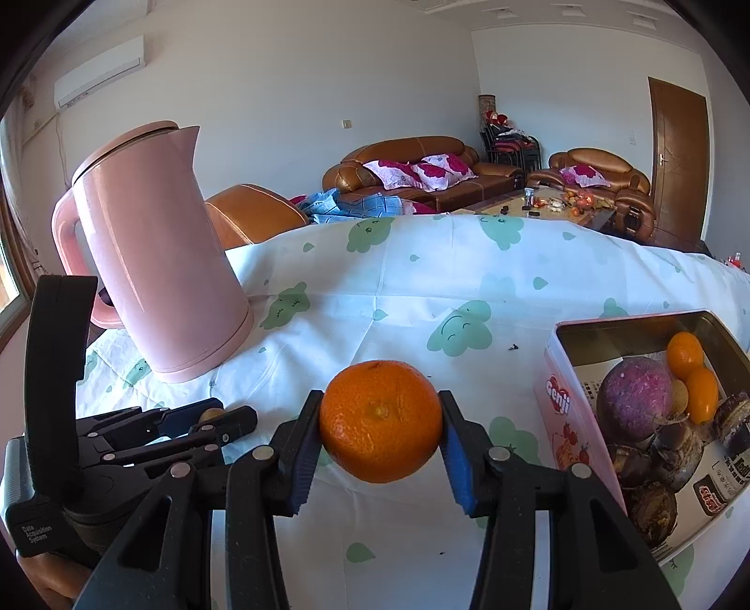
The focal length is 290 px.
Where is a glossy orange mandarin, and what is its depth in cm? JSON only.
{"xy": [381, 420], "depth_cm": 8.8}
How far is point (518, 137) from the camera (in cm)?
284.6
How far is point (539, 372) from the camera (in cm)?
16.3
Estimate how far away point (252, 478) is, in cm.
6.2
